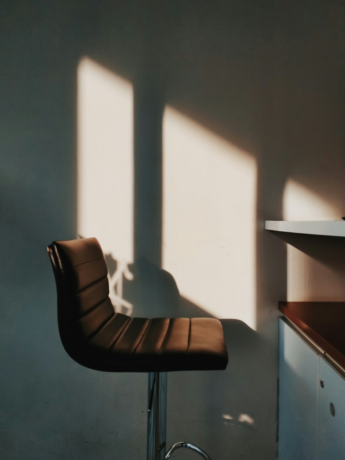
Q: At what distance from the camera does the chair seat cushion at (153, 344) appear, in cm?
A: 119 cm
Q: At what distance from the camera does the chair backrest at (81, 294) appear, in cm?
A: 120 cm
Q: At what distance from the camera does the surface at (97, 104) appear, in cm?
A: 156 cm
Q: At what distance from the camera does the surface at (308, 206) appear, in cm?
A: 157 cm
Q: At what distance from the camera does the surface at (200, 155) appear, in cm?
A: 156 cm
